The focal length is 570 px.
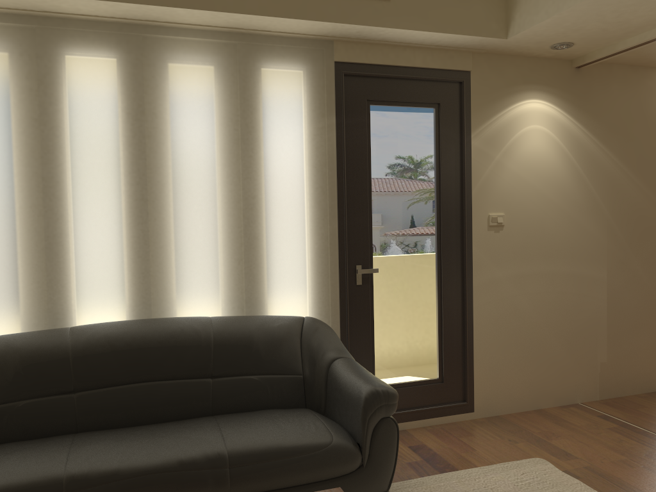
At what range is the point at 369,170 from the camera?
379cm

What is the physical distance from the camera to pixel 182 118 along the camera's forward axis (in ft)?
11.0

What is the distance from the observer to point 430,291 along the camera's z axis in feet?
13.1

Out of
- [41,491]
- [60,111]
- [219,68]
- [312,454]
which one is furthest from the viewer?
[219,68]

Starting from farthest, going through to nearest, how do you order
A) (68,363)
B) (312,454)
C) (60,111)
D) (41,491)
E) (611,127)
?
(611,127), (60,111), (68,363), (312,454), (41,491)

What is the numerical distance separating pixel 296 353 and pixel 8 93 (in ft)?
6.89

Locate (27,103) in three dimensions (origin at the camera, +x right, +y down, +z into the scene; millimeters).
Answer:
(-1628, -773, 3082)

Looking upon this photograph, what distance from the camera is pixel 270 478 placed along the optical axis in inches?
98.4

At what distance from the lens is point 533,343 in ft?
13.8

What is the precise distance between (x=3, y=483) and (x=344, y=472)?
1.41 metres

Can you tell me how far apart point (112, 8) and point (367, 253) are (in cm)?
208

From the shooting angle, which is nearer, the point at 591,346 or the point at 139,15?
the point at 139,15

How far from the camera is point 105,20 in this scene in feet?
10.4

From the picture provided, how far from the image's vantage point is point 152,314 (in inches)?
131

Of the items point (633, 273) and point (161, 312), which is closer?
point (161, 312)

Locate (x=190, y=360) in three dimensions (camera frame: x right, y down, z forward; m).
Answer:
(-0.72, 0.61, 2.99)

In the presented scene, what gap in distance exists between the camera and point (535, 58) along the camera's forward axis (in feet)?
13.6

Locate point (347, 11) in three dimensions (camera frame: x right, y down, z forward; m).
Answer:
(0.12, -1.38, 3.35)

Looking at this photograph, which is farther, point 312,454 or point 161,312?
point 161,312

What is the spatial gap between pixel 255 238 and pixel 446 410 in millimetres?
1829

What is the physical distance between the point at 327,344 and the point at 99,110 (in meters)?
1.85

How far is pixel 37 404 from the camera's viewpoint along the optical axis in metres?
2.75

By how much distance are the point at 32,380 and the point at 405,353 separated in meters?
2.30
